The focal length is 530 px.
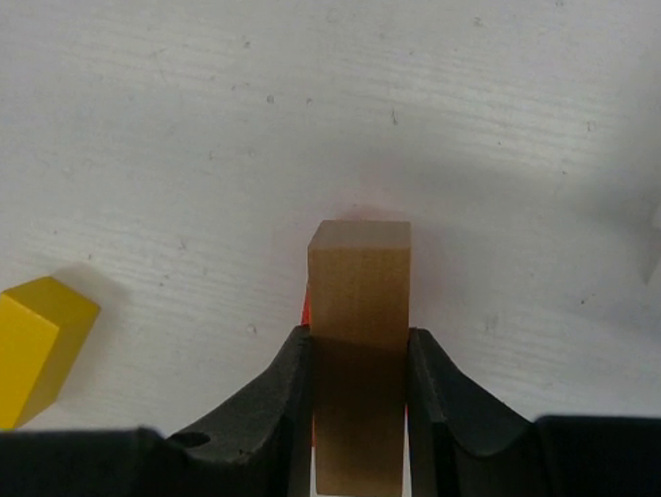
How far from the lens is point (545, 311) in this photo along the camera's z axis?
0.185 m

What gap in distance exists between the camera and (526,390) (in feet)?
0.628

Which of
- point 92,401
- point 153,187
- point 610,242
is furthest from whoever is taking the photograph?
point 92,401

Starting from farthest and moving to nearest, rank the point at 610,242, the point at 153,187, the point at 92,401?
the point at 92,401 > the point at 153,187 > the point at 610,242

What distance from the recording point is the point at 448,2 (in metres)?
0.170

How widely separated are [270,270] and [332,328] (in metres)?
0.070

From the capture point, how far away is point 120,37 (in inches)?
7.41

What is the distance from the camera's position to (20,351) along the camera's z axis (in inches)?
7.54

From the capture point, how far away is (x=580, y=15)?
0.539ft

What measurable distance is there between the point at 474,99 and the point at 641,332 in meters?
0.102

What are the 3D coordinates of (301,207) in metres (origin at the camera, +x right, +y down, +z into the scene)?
(-0.010, -0.015, 0.191)

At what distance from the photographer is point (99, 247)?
0.673 feet

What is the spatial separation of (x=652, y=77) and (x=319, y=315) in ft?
0.437

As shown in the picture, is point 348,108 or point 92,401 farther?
point 92,401

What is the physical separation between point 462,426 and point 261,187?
0.435 feet

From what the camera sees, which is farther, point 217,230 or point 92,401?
point 92,401

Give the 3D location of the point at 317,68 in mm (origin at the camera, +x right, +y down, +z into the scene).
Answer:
(-4, -60, 181)

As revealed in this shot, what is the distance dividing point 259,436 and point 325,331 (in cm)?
6.1

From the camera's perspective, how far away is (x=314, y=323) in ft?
0.436

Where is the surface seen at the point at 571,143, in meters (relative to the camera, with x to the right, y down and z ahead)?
(0.081, -0.035, 0.173)

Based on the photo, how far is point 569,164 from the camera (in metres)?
0.174

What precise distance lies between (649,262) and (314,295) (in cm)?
12.3

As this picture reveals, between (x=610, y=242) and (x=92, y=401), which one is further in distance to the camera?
(x=92, y=401)
